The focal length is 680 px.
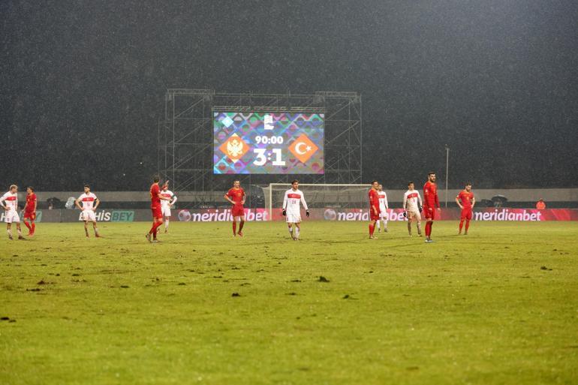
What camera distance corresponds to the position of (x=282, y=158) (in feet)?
192

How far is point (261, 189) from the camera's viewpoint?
2820 inches

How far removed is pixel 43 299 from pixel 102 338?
325 cm

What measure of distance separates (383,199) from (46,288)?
2484 centimetres

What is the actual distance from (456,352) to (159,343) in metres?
2.70

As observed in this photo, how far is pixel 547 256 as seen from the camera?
16.9 meters

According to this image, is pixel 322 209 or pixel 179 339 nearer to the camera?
pixel 179 339

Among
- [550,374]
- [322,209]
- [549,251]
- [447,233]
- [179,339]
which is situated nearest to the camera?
[550,374]

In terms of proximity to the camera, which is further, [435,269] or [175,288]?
[435,269]

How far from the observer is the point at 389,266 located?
14109 millimetres

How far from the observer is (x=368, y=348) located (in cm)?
605

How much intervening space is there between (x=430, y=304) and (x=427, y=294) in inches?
38.0

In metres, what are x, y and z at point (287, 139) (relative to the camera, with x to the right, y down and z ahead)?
(-0.16, -4.50, 58.38)

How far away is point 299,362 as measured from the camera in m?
5.56

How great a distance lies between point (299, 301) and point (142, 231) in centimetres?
2660

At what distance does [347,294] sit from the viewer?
31.5 feet

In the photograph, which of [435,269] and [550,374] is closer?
[550,374]

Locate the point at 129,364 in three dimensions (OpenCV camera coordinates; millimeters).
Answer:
(-1301, 1402, 5555)

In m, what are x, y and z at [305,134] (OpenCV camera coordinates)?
(1.39, -4.97, 58.59)

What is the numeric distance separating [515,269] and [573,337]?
275 inches

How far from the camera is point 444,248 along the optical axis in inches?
781

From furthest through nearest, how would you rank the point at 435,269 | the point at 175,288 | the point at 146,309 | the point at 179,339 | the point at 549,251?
the point at 549,251 → the point at 435,269 → the point at 175,288 → the point at 146,309 → the point at 179,339

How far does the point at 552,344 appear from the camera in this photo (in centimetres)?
621
